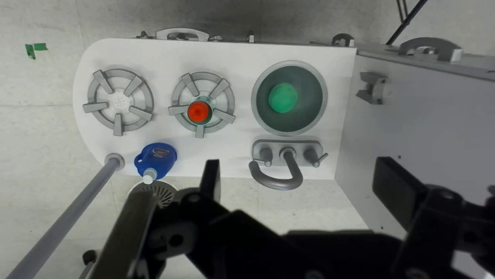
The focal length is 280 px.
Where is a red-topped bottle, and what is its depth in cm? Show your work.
Position in the image: (199, 111)
Edges: (187, 112), (211, 112)
Apparent size = 211 - 187 = 24 px
Real size: about 4.8 cm
Depth = focal length * real size / apparent size = 280 * 4.8 / 24 = 56.0 cm
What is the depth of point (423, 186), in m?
0.129
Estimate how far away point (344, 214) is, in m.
1.311
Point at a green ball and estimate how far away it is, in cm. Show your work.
Position in the image: (282, 98)
Edges: (283, 83), (283, 113)
Apparent size = 113 - 83 = 30 px
Real size: about 6.5 cm
Depth = focal length * real size / apparent size = 280 * 6.5 / 30 = 60.7 cm
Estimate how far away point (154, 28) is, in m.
0.960
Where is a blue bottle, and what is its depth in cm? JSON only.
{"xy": [156, 160], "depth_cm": 59.5}
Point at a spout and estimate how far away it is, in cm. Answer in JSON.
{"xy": [279, 183], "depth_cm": 49.5}
